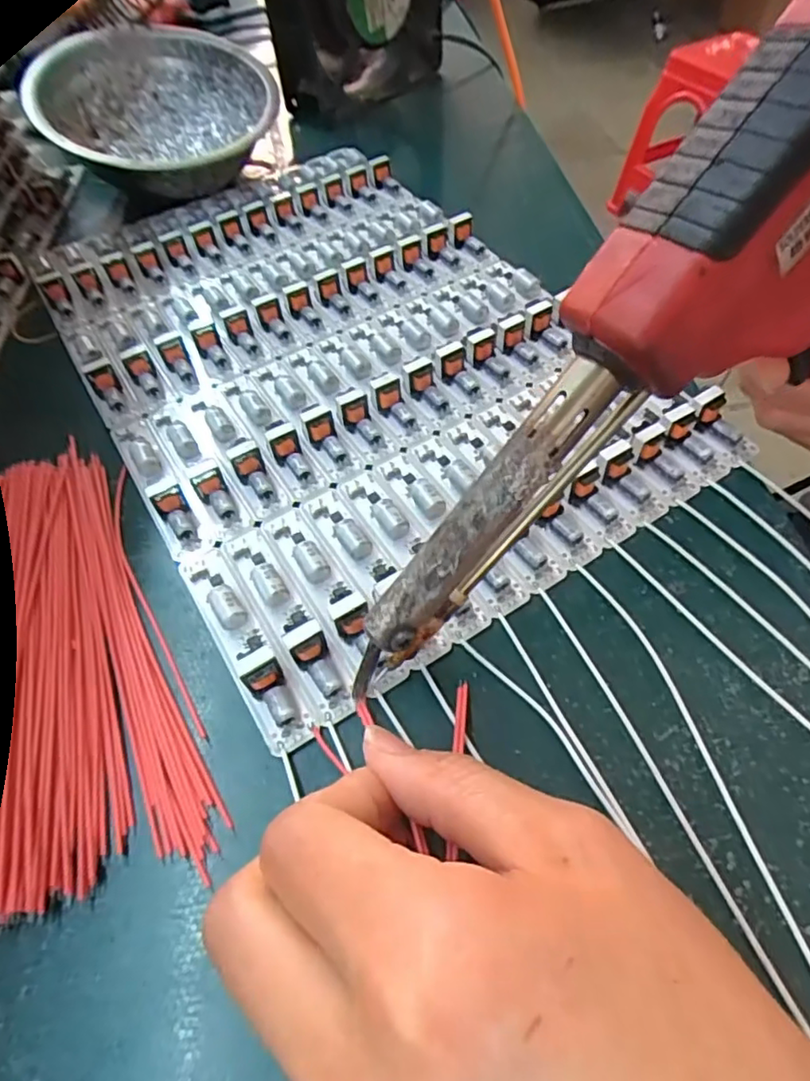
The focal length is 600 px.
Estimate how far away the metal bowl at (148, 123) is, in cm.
35.6
